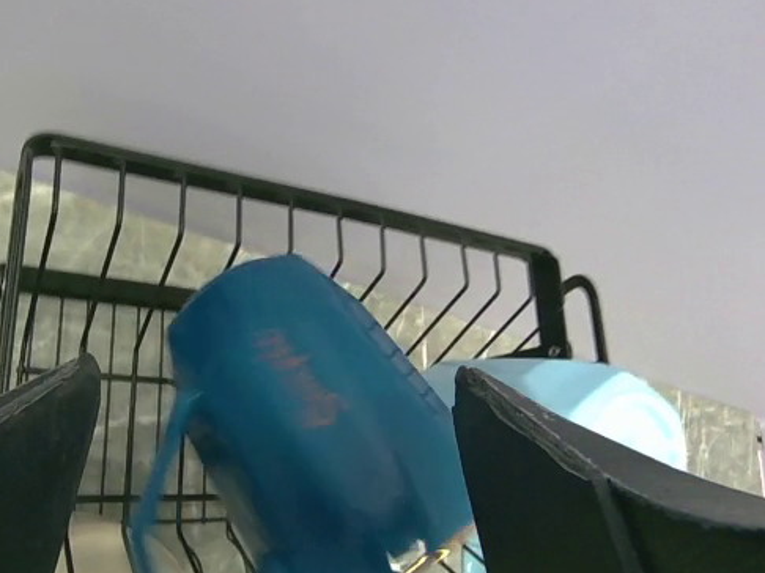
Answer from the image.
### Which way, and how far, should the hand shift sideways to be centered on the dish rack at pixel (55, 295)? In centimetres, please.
left 16.4

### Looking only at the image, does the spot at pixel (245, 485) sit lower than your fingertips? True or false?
True.

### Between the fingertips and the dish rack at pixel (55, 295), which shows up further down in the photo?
The fingertips.

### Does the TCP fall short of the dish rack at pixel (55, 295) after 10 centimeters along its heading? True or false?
True.

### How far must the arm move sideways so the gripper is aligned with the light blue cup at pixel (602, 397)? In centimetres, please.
right 11.6

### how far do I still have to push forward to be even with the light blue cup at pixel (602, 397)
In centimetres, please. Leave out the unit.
3.7

